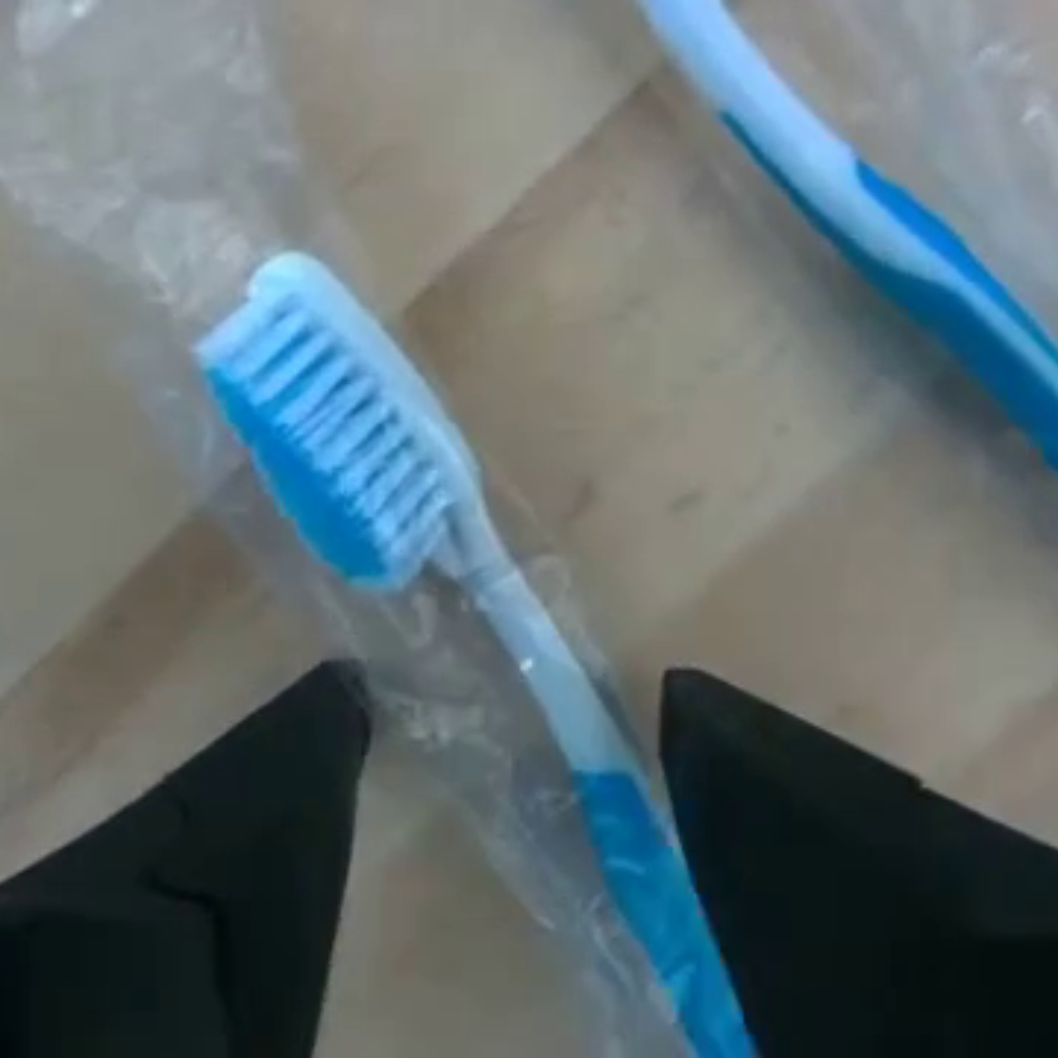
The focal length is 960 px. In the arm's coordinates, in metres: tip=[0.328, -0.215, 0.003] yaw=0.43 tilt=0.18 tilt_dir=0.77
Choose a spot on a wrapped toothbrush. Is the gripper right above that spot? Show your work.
Wrapped toothbrush: at (415, 589)
Spot straight below the gripper: (510, 704)
Offset right in the picture ≈ -0.012 m
Offset up in the picture ≈ 0.019 m
Picture right, in the arm's axes = (cos(yaw), sin(yaw)) = (cos(0.43), sin(0.43)) = (0.909, 0.417)
Picture up, in the arm's axes = (-sin(yaw), cos(yaw)) = (-0.417, 0.909)
Move = offset right × picture right + offset up × picture up = -0.012 × (0.909, 0.417) + 0.019 × (-0.417, 0.909) = (-0.019, 0.012) m
Target = tip + move = (0.328, -0.215) + (-0.019, 0.012) = (0.309, -0.203) m
Length of the move = √((-0.019)² + 0.012²) = 0.022 m
Lined up (within 0.02 m)? 0.022 ≥ 0.02, so no
